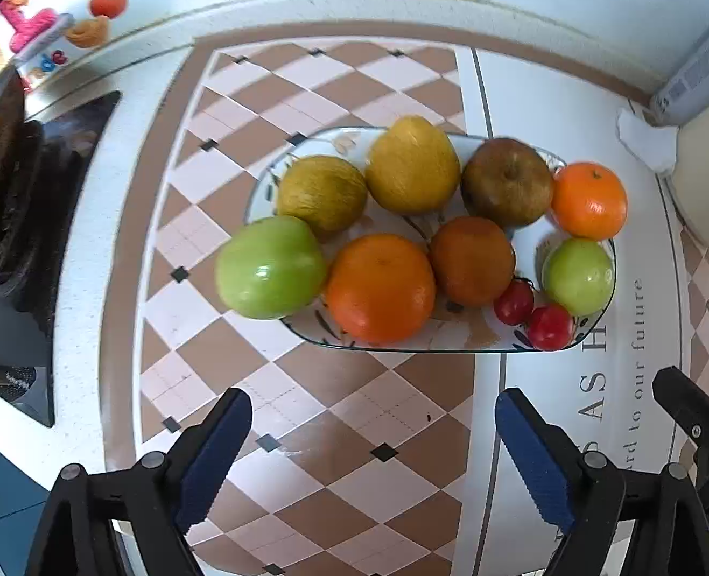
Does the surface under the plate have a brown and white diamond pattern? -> Yes, it does.
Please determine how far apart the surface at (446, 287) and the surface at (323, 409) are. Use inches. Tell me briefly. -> Estimated: 4.6 inches.
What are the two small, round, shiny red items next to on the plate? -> They are next to a small round green fruit.
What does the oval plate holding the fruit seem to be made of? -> It seems to be made of glazed ceramic.
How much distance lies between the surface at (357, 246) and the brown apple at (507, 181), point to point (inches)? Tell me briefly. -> The distance is about 3.9 inches.
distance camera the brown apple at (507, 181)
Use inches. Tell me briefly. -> 6.9 inches or so.
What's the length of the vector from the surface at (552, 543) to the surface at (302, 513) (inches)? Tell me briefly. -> approx 8.6 inches
